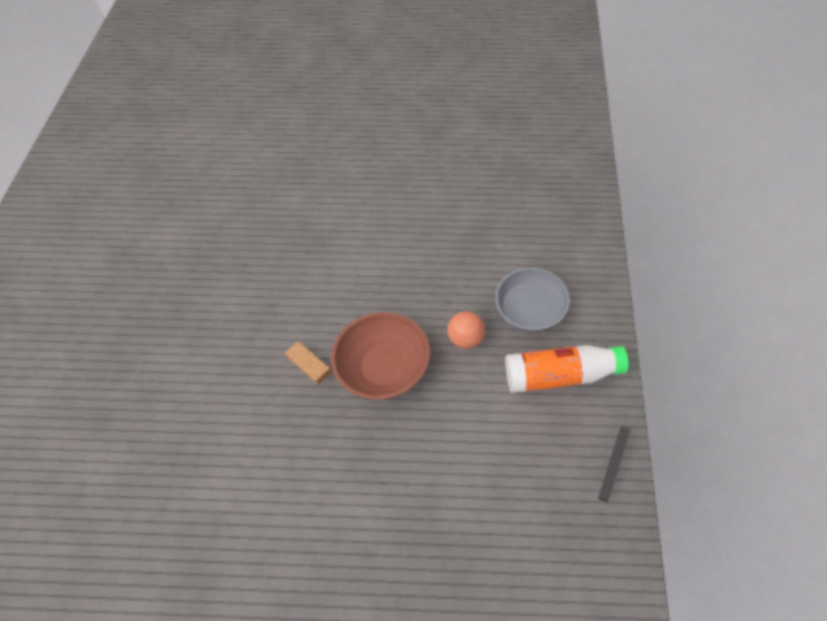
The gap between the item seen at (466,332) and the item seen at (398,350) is 0.026 m.
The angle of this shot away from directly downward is 33°.
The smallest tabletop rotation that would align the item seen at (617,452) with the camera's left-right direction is 64°.
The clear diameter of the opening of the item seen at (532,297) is 0.083 m.
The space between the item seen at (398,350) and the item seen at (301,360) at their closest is 0.011 m.
